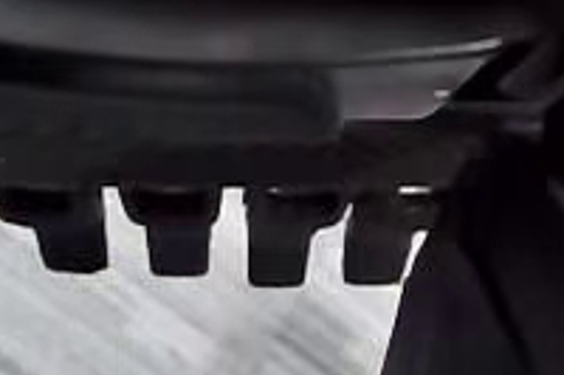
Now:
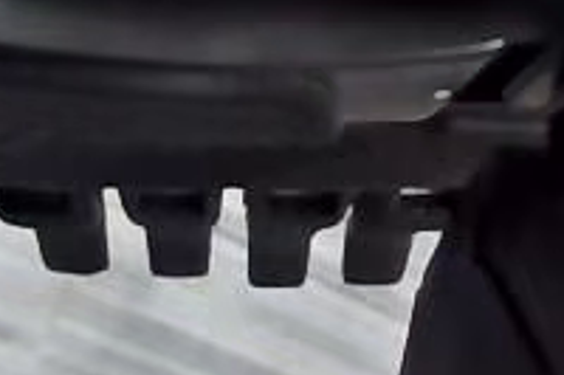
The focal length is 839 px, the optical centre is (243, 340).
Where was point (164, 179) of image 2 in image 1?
on the gripper
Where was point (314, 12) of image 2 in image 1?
on the gripper
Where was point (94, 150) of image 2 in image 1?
on the gripper
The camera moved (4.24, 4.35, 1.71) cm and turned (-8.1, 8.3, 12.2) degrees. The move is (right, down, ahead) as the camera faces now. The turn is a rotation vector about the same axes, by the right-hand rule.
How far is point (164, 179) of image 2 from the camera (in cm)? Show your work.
Match in image 1: it moves with the camera, so can't triangulate
Depth ≈ 8.0 cm
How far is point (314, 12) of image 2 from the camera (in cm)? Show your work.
Match in image 1: it moves with the camera, so can't triangulate
Depth ≈ 4.8 cm
